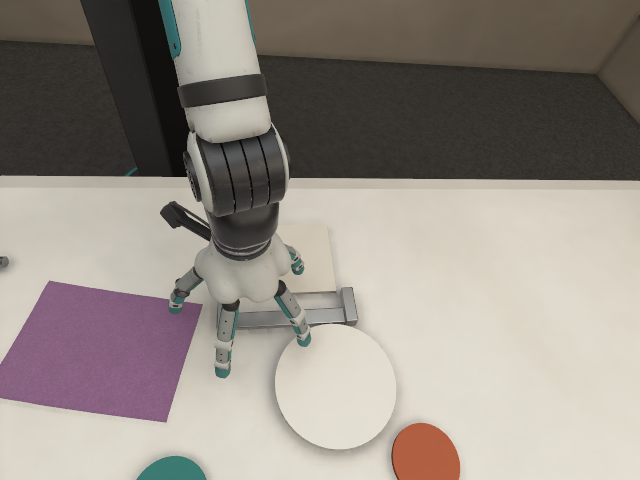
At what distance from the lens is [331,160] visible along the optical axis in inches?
73.23

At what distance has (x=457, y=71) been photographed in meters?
2.458

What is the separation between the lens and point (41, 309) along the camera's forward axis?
542 mm

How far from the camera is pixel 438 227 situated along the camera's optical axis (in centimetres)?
71.6

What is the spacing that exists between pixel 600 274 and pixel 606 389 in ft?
0.698

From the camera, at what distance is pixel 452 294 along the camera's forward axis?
638mm

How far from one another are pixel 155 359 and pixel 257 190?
33.4 cm

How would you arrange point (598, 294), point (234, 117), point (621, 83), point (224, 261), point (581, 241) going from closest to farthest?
point (234, 117), point (224, 261), point (598, 294), point (581, 241), point (621, 83)

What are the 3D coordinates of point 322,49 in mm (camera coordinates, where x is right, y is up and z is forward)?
(14, 1104, 2312)

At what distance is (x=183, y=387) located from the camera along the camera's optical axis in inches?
19.99

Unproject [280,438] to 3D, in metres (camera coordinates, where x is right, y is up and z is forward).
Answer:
(-0.048, -0.242, 0.487)

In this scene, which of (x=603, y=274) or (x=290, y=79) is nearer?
(x=603, y=274)

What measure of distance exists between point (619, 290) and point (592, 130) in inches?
79.39

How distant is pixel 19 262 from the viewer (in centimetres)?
58.0

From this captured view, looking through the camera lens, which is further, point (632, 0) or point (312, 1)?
point (632, 0)

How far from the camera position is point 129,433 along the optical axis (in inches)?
18.54

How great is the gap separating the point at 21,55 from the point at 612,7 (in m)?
3.236

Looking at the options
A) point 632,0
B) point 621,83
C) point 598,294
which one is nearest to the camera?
point 598,294

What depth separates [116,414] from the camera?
479 mm

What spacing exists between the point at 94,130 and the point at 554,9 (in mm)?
2526

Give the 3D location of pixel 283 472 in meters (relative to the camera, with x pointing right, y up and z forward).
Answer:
(-0.043, -0.272, 0.467)

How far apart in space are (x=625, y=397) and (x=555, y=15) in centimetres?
247.1
